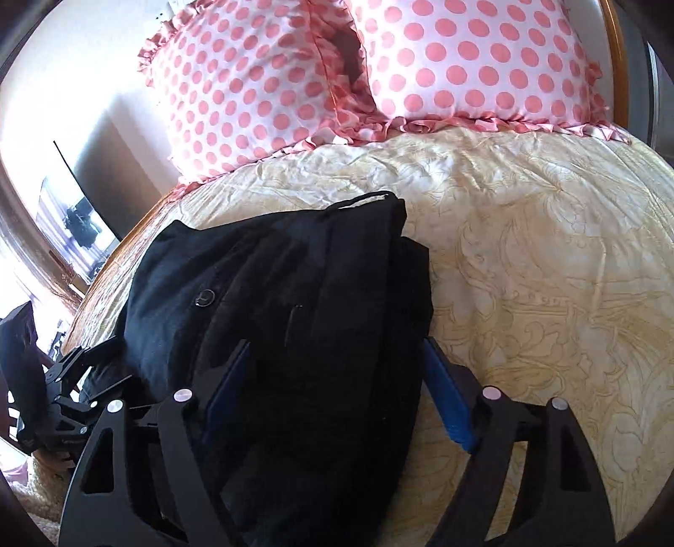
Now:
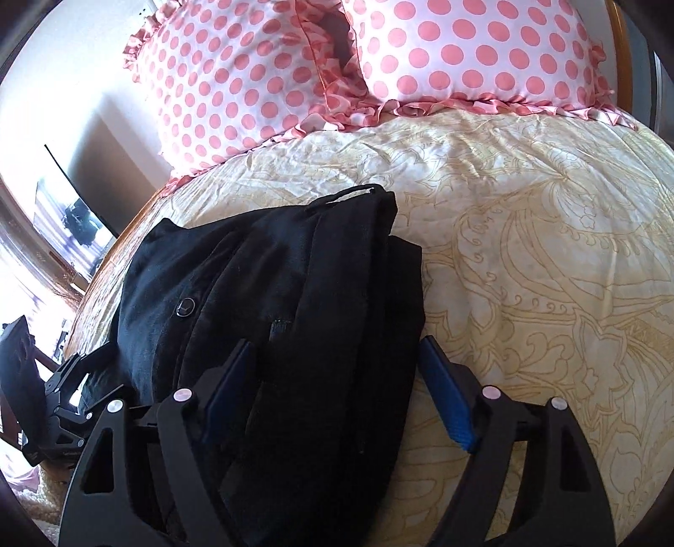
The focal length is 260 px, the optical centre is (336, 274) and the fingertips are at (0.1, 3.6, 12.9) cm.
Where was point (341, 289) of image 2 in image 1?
[359, 282]
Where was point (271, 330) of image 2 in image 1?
[289, 323]
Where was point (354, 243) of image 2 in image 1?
[370, 243]
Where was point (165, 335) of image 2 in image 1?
[184, 324]
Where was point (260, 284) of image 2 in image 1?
[280, 279]
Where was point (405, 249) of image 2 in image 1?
[415, 250]
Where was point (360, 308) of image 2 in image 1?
[374, 304]
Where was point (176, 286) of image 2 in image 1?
[193, 280]
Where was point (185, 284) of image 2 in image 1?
[204, 278]
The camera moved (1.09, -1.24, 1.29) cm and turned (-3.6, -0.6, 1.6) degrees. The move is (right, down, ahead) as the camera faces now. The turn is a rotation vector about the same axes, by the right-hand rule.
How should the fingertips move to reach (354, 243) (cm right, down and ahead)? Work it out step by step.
Match in image 1: (370, 243)
Lens distortion: small
Corrected for the turn = (370, 243) rotated by (3.6, 0.6, -1.6) degrees = (372, 225)
Shift in x = 372 - 354 = 18 px
Pixels from centre = 372 - 336 = 36 px
Depth = (focal length * move right - pixels from centre * move ahead) / shift = (260 * 1.09 - 36 * 1.29) / 18 = (283.4 - 46.44) / 18 = 236.96 / 18 = 13.2 cm
Right of the camera = (x - centre x) * depth / focal length = (354 - 336) * 13.2 / 260 = 0.9 cm
Down from the camera = (y - centre y) * depth / focal length = (243 - 274) * 13.2 / 260 = -1.6 cm
From the fingertips = (right, down, depth) - fingertips = (0.9, -1.6, 13.2) - (0.1, 3.6, 12.9) = (0.8, -5.2, 0.3) cm
Between the fingers? no
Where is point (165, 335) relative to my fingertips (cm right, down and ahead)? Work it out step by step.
Match in image 1: (184, 324)
Lens distortion: too large to triangulate
Depth ≈ 13.3 cm
Right of the camera ≈ -10.6 cm
Down from the camera ≈ 3.8 cm
From the fingertips = (right, down, depth) - fingertips = (-10.6, 3.8, 13.3) - (0.1, 3.6, 12.9) = (-10.7, 0.2, 0.4) cm
Between the fingers? no
